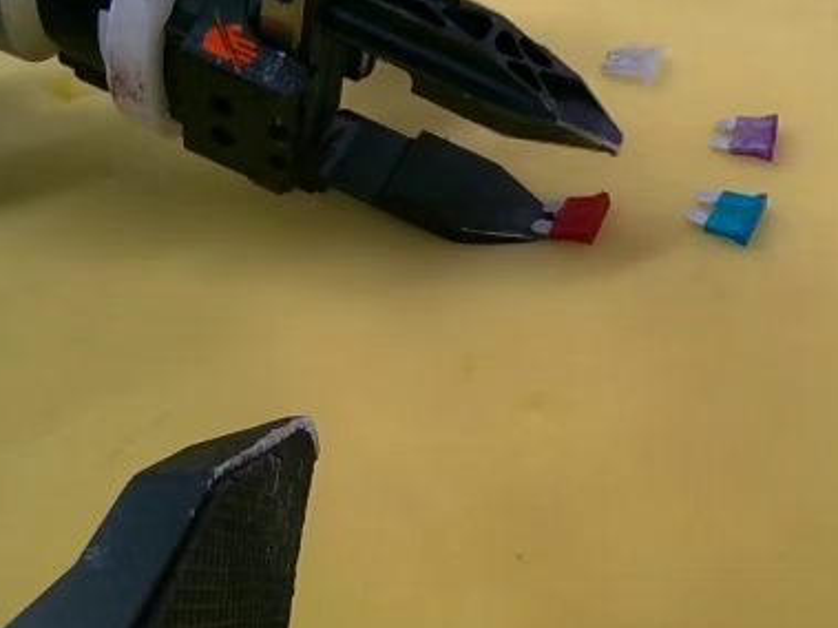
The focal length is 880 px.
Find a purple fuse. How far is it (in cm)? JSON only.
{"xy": [748, 135], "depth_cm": 25.9}
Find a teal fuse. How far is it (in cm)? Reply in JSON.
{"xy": [735, 215], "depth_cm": 23.5}
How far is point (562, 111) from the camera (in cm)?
21.1
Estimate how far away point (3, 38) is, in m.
0.218
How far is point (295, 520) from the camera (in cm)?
9.7
